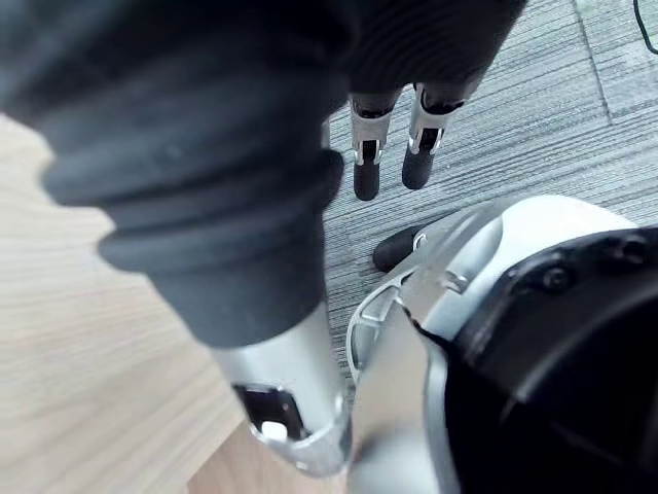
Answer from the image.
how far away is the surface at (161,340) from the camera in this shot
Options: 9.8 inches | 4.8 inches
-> 9.8 inches
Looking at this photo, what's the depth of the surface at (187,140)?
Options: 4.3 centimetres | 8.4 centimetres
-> 4.3 centimetres
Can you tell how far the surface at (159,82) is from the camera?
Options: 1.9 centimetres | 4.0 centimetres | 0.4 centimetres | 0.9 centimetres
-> 4.0 centimetres
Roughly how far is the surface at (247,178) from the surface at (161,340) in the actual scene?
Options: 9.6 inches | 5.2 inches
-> 9.6 inches
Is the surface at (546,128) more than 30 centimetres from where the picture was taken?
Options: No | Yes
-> Yes
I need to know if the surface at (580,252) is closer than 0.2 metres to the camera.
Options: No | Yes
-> Yes
